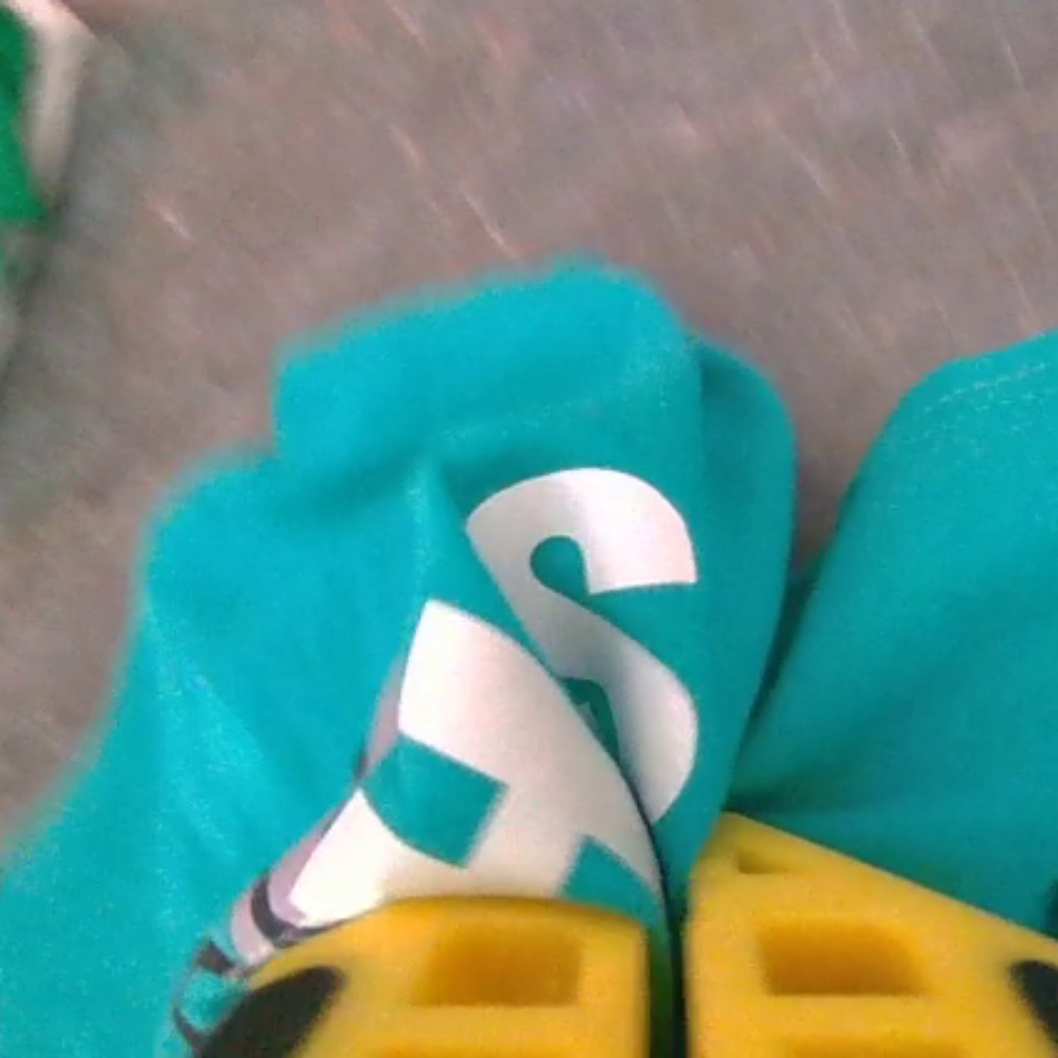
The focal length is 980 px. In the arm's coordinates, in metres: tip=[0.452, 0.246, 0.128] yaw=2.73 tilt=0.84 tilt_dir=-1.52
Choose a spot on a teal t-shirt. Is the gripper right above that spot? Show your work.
Teal t-shirt: pixel (474, 638)
Where the gripper would land: (673, 858)
Error right in the image ≈ -0.004 m
Error up in the image ≈ 0.018 m
Image right, in the arm's axes = (cos(yaw), sin(yaw)) = (cos(2.73), sin(2.73)) = (-0.916, 0.400)
Image up, in the arm's axes = (-sin(yaw), cos(yaw)) = (-0.400, -0.916)
Move = error right × image right + error up × image up = -0.004 × (-0.916, 0.400) + 0.018 × (-0.400, -0.916) = (-0.004, -0.018) m
Goal = tip + move = (0.452, 0.246) + (-0.004, -0.018) = (0.448, 0.228) m
Length of the move = √((-0.004)² + (-0.018)²) = 0.018 m
Lined up (within 0.02 m)? 0.018 < 0.02, so yes
